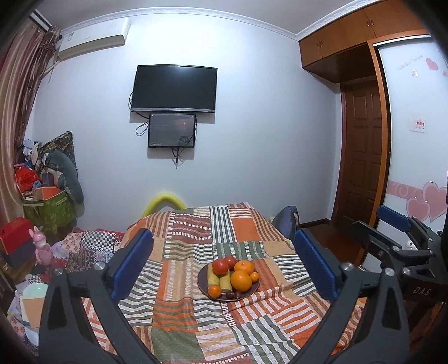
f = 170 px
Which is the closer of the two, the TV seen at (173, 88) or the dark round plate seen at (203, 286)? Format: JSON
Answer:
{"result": "dark round plate"}
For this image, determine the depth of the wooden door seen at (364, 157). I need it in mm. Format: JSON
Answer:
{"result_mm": 1564}
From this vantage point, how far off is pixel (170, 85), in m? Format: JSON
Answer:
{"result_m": 1.247}
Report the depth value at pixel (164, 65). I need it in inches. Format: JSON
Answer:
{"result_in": 46.8}
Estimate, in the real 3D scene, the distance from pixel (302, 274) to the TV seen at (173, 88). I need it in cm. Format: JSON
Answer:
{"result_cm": 151.8}
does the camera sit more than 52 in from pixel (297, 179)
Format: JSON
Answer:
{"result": true}
